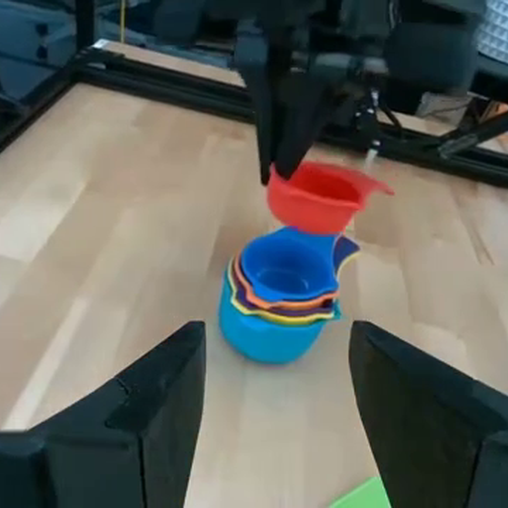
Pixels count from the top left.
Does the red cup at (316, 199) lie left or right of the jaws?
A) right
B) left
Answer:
A) right
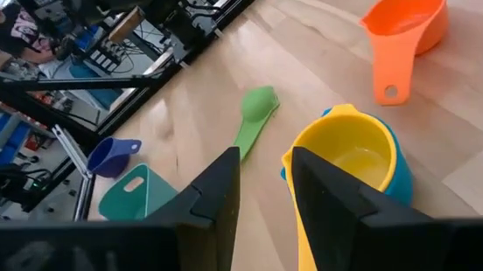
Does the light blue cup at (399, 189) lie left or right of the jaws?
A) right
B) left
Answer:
A) right
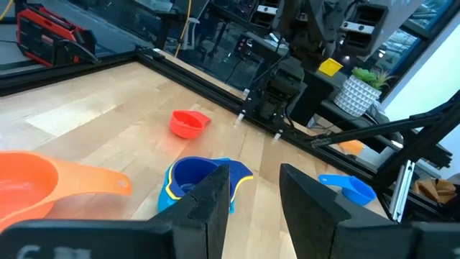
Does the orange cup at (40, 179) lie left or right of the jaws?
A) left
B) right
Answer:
A) left
